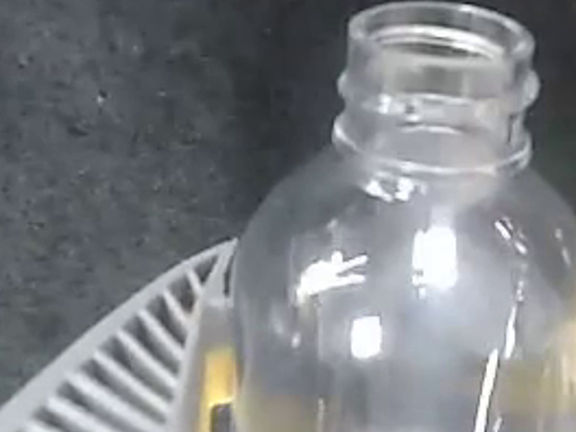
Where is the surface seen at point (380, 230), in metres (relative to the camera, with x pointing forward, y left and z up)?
(0.109, -0.010, -0.002)

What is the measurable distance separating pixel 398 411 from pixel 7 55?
0.071m

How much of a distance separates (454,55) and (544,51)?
0.068 feet

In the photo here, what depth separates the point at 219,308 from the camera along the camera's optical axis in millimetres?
119

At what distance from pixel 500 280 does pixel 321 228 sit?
2.1cm

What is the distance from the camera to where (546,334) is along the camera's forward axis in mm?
108

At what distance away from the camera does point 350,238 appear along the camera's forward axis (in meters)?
0.110

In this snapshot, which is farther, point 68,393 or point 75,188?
point 75,188

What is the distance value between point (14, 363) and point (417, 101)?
85 mm

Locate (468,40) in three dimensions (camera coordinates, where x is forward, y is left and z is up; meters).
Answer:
(0.105, -0.020, 0.019)

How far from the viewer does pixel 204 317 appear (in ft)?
0.383

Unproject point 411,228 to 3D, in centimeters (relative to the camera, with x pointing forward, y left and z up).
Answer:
(10.8, -1.3, -0.1)

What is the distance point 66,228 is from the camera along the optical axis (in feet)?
0.482

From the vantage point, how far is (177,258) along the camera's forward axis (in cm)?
14.6

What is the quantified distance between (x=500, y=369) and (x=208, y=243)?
0.052m

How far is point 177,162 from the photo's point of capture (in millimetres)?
138

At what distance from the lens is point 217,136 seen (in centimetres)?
13.5

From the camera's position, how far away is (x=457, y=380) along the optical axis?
0.106 m

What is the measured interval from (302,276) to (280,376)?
0.037 ft
